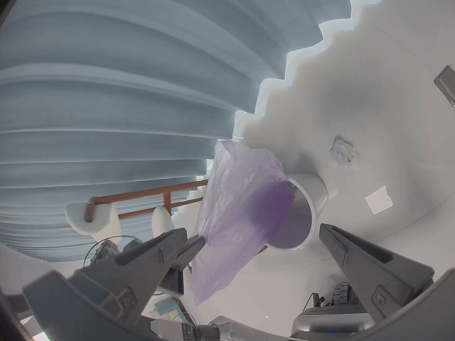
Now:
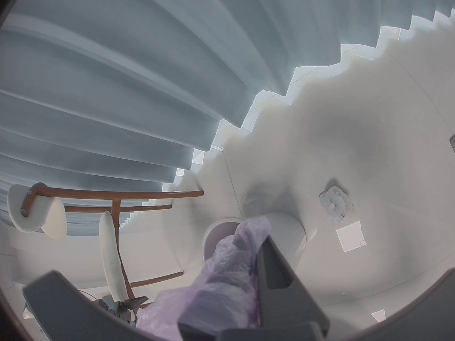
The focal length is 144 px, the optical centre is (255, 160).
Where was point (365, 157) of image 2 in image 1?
[359, 112]
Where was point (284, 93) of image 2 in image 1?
[282, 77]
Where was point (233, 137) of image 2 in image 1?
[250, 122]
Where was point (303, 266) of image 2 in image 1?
[329, 216]
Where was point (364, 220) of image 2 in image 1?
[372, 165]
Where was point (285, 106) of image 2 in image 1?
[287, 87]
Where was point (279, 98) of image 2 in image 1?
[280, 82]
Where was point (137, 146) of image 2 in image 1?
[174, 148]
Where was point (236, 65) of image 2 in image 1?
[239, 64]
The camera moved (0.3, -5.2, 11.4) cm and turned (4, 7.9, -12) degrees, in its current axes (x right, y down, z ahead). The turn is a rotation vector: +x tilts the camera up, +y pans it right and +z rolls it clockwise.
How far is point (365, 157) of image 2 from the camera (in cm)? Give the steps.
Match in image 1: (359, 112)
Lens distortion: too large to triangulate
Depth by eye ~ 35.4 cm
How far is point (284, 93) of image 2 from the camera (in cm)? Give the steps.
Match in image 1: (282, 77)
Lens distortion: too large to triangulate
Depth by eye ~ 48.0 cm
